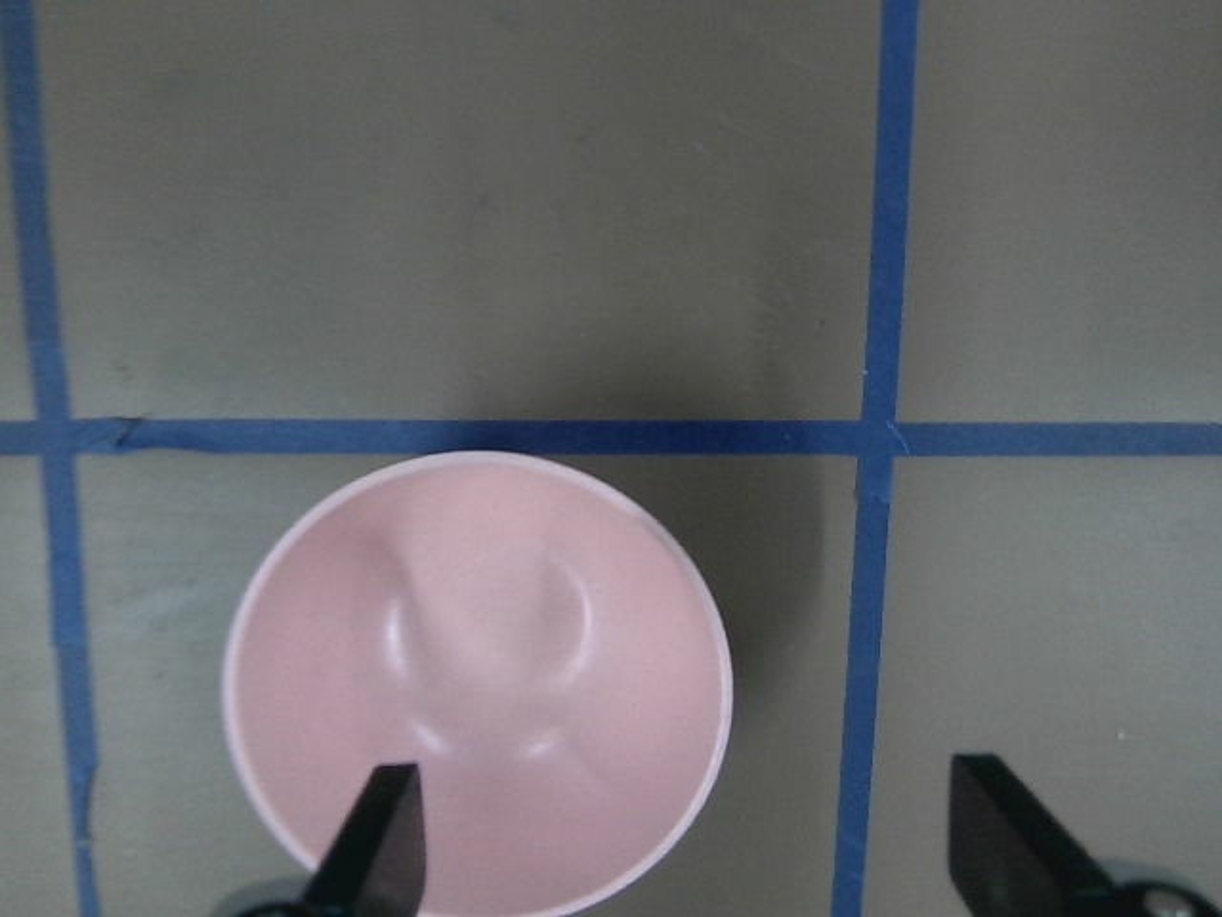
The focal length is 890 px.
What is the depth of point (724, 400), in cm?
25.1
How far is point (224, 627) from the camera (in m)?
0.260
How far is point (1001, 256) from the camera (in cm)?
24.6
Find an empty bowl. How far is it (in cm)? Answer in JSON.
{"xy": [480, 669], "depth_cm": 26.0}
